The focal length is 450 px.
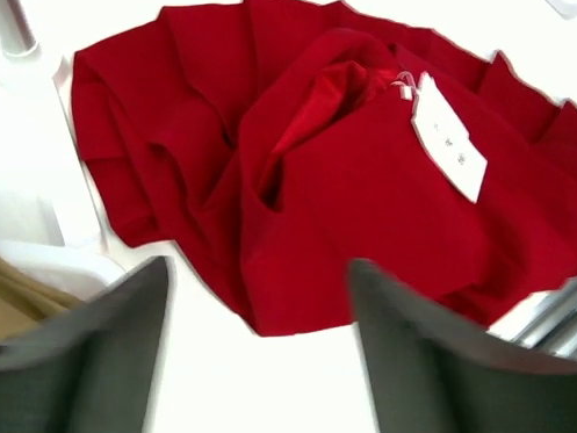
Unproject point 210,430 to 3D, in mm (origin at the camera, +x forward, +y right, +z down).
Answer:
(346, -60, 165)

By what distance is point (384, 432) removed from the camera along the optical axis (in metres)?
0.116

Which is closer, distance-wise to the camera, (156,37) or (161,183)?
(161,183)

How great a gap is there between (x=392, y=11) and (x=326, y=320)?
34.6 centimetres

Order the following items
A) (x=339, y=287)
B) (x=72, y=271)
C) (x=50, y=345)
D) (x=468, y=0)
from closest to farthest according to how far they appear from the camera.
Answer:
1. (x=50, y=345)
2. (x=72, y=271)
3. (x=339, y=287)
4. (x=468, y=0)

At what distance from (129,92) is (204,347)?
0.753ft

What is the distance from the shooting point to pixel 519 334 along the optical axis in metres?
0.424

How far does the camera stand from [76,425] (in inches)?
3.09

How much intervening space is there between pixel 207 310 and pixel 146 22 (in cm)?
28.1

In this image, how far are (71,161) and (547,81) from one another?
0.503 m

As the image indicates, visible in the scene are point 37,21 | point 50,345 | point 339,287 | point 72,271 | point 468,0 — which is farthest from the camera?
point 468,0

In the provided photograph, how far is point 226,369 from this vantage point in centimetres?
36.0

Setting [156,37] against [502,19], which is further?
[502,19]

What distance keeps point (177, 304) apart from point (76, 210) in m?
0.110

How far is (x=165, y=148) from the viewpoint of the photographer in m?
0.374

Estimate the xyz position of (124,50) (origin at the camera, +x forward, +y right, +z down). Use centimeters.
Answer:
(40.9, -15.2, -15.4)

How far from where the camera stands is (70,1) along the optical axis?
0.420 meters

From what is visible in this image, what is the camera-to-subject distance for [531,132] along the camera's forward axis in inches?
18.84

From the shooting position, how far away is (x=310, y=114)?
13.01 inches

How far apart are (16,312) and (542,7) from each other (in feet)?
2.041

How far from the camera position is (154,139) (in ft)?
1.207

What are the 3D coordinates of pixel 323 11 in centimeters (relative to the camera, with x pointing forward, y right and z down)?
(47.3, 3.6, -21.6)

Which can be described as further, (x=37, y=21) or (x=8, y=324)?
(x=37, y=21)
